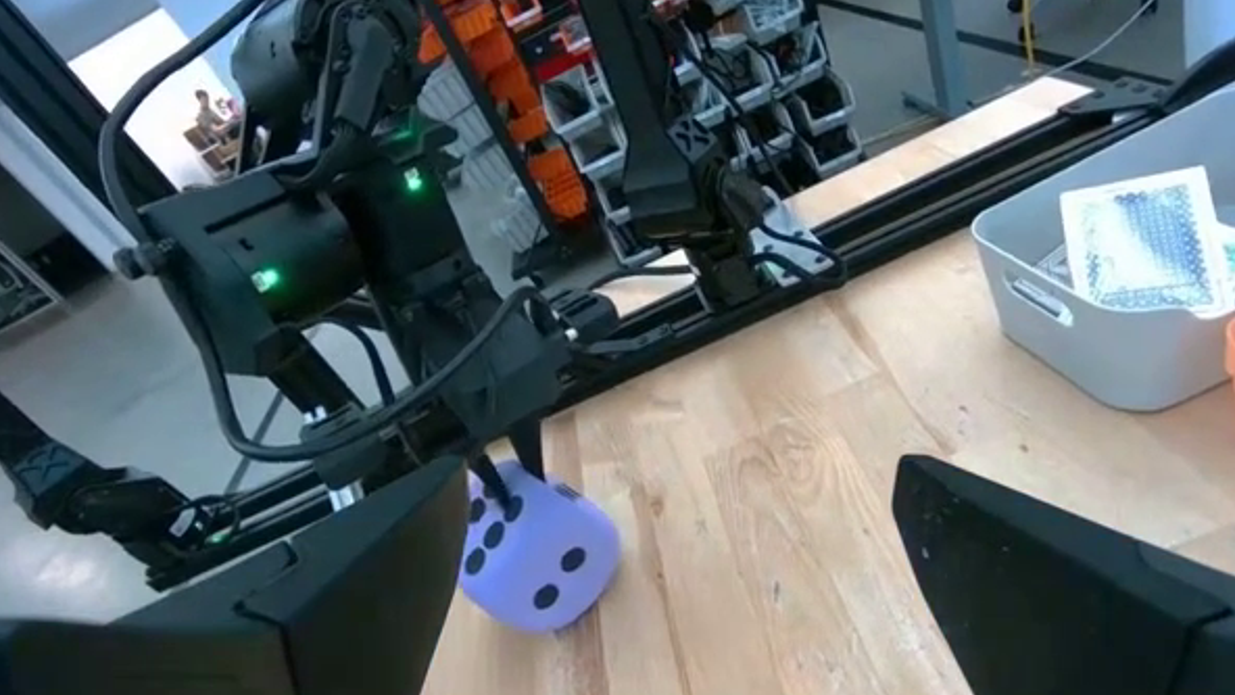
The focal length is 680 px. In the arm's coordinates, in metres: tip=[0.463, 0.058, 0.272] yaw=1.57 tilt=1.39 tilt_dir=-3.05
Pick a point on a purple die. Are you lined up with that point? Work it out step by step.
Purple die: at (541, 556)
Spot straight below the gripper: below the picture
Offset right in the picture ≈ -0.156 m
Offset up in the picture ≈ 0.199 m
Picture right, in the arm's axes = (cos(yaw), sin(yaw)) = (cos(1.57), sin(1.57)) = (0.001, 1.000)
Picture up, in the arm's axes = (-sin(yaw), cos(yaw)) = (-1.000, 0.001)
Move = offset right × picture right + offset up × picture up = -0.156 × (0.001, 1.000) + 0.199 × (-1.000, 0.001) = (-0.199, -0.156) m
New position = tip + move = (0.463, 0.058) + (-0.199, -0.156) = (0.264, -0.098) m
Distance to move = √((-0.199)² + (-0.156)²) = 0.253 m
Lined up (within 0.02 m)? 0.253 ≥ 0.02, so no
